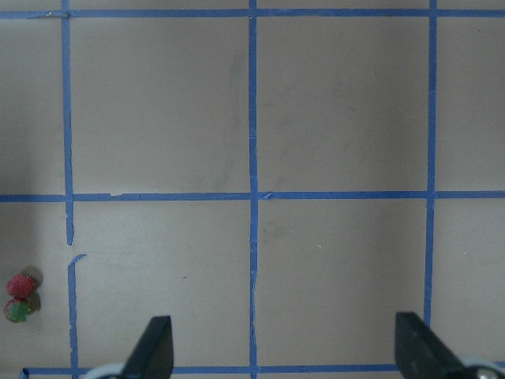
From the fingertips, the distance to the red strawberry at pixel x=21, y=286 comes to 44 cm.
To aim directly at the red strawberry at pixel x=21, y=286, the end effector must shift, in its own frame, down.
